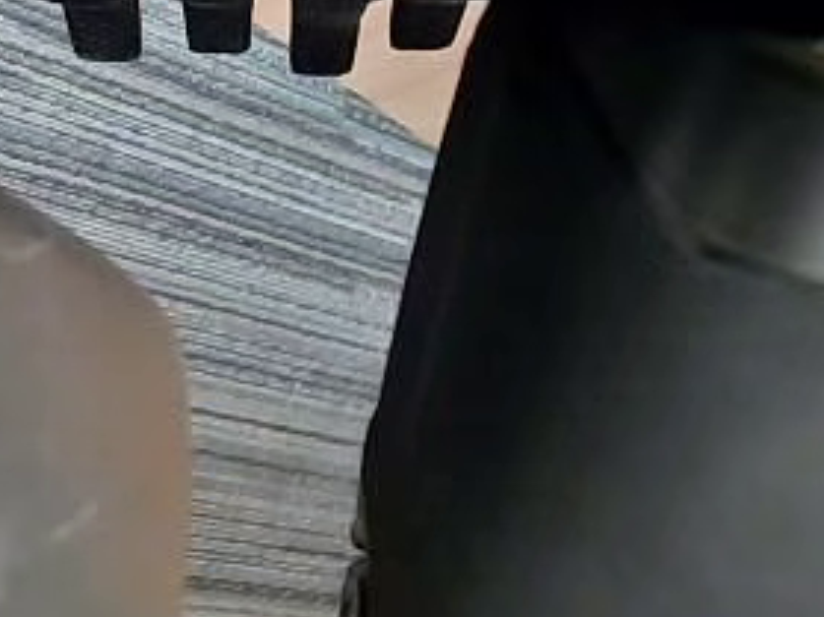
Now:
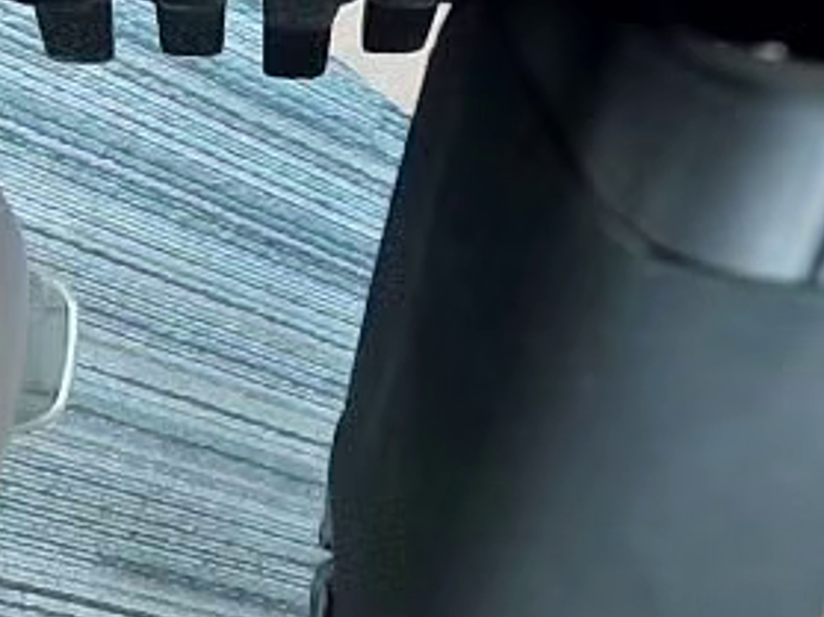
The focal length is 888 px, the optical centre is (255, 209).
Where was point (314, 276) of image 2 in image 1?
[293, 271]
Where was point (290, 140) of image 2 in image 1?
[260, 137]
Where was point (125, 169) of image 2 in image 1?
[100, 184]
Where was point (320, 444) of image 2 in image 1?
[315, 436]
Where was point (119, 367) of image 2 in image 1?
hidden
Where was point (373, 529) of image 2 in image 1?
on the gripper
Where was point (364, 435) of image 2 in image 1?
on the gripper
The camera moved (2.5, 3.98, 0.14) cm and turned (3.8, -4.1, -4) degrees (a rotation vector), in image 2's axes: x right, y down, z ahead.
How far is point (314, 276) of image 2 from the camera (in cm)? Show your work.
Same point in image 1: (293, 271)
Lens distortion: small
With the camera's turn undone = (293, 271) rotated by (-3.8, 4.1, 4) degrees = (351, 336)
Shift in y = 336 - 276 = 60 px
Pixels from centre = 336 - 209 = 127 px
Depth = (focal length * move down - pixels from centre * move ahead) / shift = (888 * 3.98 - 127 * 0.14) / 60 = (3534.24 - 17.78) / 60 = 3516.46 / 60 = 58.6 cm
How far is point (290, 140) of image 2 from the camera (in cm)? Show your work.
Same point in image 1: (260, 137)
Lens distortion: small
With the camera's turn undone = (260, 137) rotated by (-3.8, 4.1, 4) degrees = (326, 199)
Shift in y = 199 - 140 = 59 px
Pixels from centre = 199 - 209 = -10 px
Depth = (focal length * move down - pixels from centre * move ahead) / shift = (888 * 3.98 - (-10) * 0.14) / 59 = (3534.24 - (-1.4)) / 59 = 3535.64 / 59 = 59.9 cm
